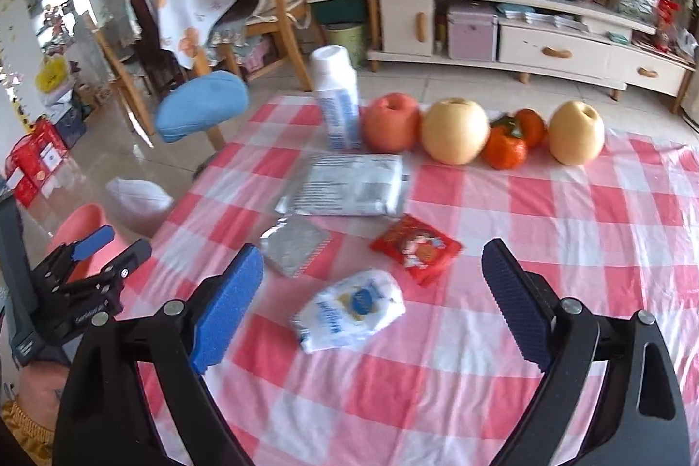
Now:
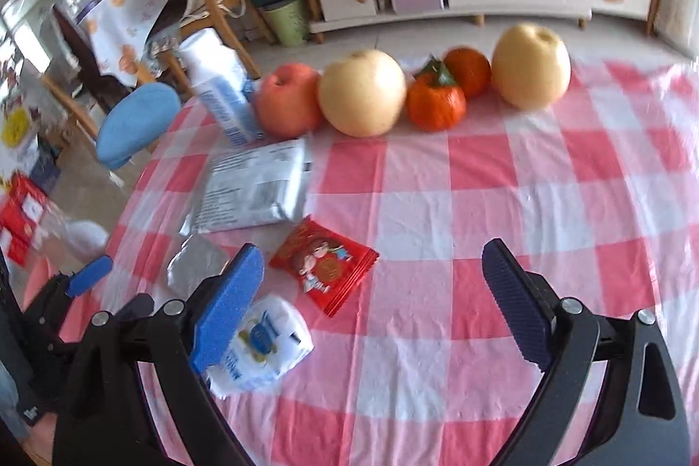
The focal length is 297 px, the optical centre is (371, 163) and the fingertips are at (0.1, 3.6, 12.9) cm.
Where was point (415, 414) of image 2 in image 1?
[475, 369]
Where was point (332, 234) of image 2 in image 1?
[430, 228]
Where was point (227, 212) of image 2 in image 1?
[333, 200]
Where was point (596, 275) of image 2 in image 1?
[603, 285]
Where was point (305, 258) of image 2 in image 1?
[407, 242]
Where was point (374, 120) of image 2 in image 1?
[461, 153]
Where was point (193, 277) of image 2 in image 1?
[290, 249]
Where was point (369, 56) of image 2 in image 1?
[468, 104]
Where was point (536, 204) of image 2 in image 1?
[567, 232]
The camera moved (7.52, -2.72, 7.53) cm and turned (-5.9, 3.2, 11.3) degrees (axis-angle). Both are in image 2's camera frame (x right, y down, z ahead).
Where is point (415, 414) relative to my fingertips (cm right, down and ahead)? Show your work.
Same point in image 1: (475, 369)
Lens distortion: too large to triangulate
Depth by eye ≈ 13.3 cm
Right of the camera ≈ 2.7 cm
Down from the camera ≈ 15.5 cm
Offset = (right, down, depth) - fingertips = (2.7, 15.5, 13.3) - (0.1, 3.6, 12.9) = (2.6, 11.9, 0.4) cm
Between the fingers? no
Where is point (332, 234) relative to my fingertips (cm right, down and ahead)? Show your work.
Same point in image 1: (430, 228)
Lens distortion: small
Corrected for the turn = (430, 228) rotated by (5.9, -3.2, -11.3) degrees = (421, 185)
Disparity in x = 421 - 332 = 89 px
Pixels from centre = 421 - 371 = 50 px
Depth = (focal length · move right - pixels from centre · move ahead) / disparity = (297 · 7.52 - 50 · 7.53) / 89 = (2233.44 - 376.5) / 89 = 1856.94 / 89 = 20.9 cm
Right of the camera = (x - centre x) · depth / focal length = (332 - 371) · 20.9 / 297 = -2.7 cm
Down from the camera = (y - centre y) · depth / focal length = (234 - 163) · 20.9 / 297 = 5.0 cm
Offset = (right, down, depth) - fingertips = (-2.7, 5.0, 20.9) - (0.1, 3.6, 12.9) = (-2.8, 1.4, 8.0) cm
Between the fingers? no
